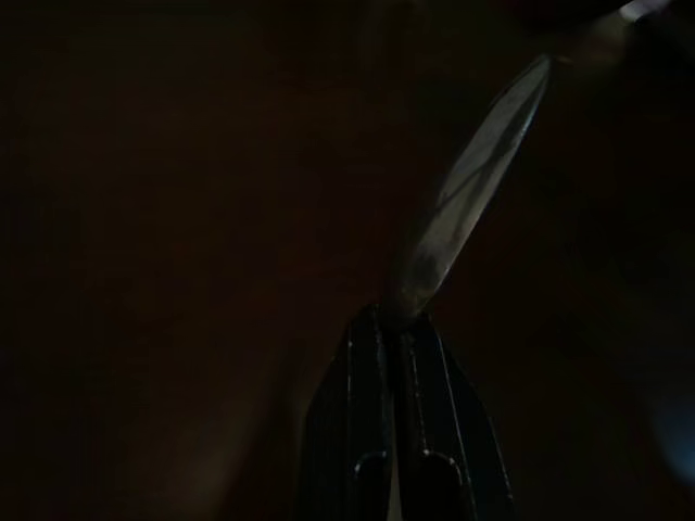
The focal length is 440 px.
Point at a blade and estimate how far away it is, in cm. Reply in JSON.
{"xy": [469, 187], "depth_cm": 7.4}
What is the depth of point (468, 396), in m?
0.073
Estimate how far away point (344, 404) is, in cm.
7.2
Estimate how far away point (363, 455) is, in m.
0.065
